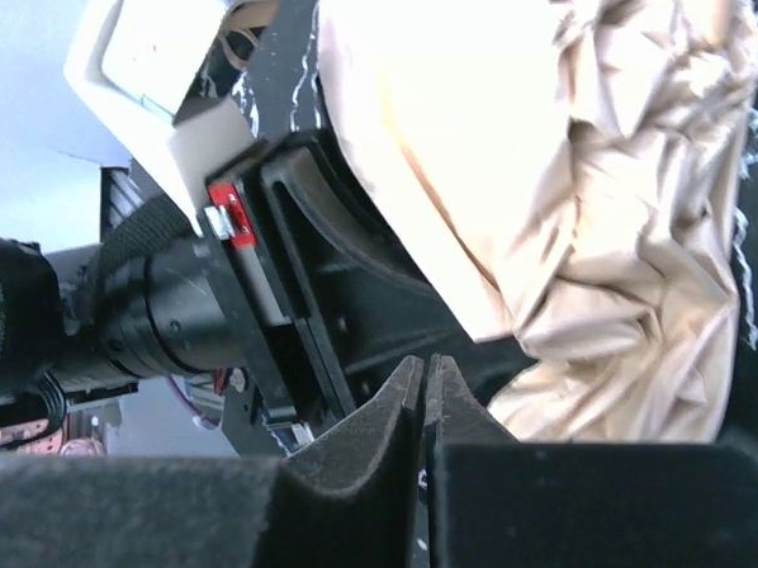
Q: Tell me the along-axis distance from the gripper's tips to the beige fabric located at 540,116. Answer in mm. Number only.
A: 39
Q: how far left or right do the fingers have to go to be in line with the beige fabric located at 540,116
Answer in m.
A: right: 0.03
